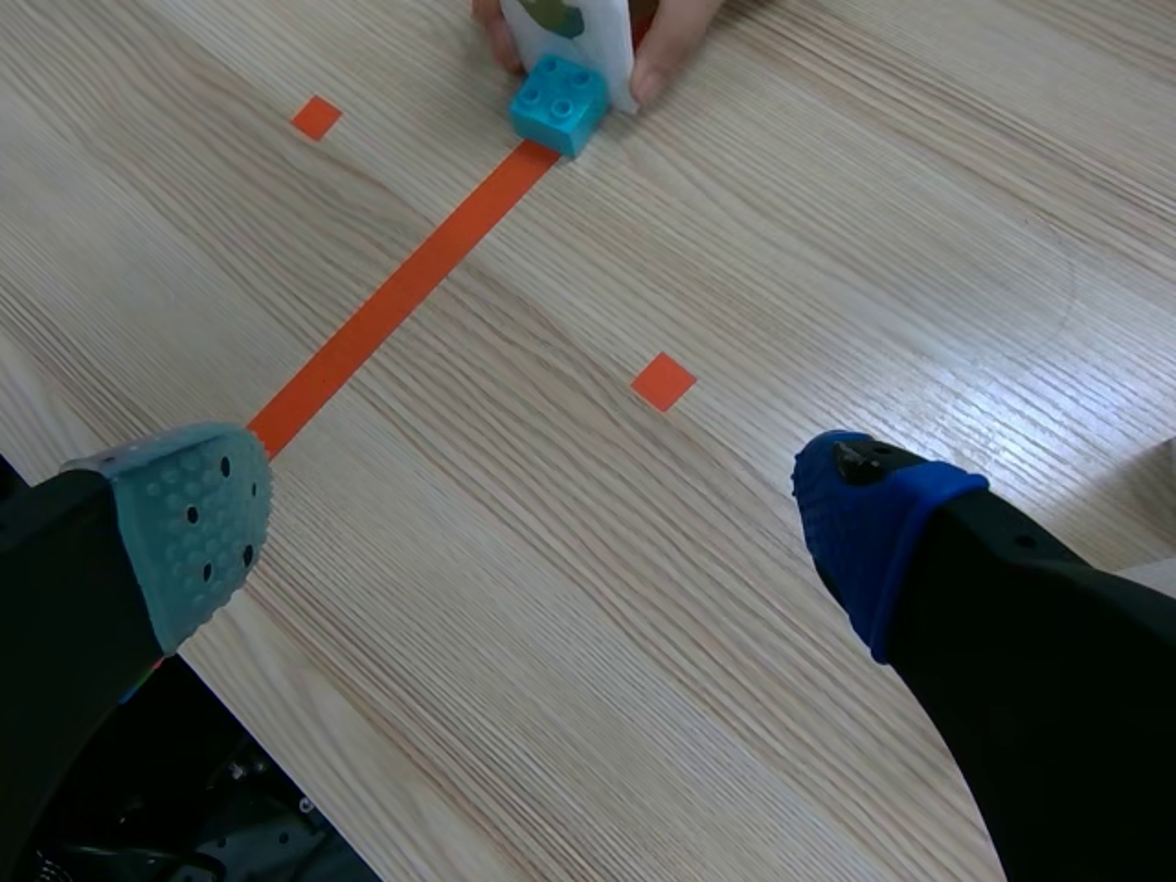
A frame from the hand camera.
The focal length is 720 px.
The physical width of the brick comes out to 38 millimetres.
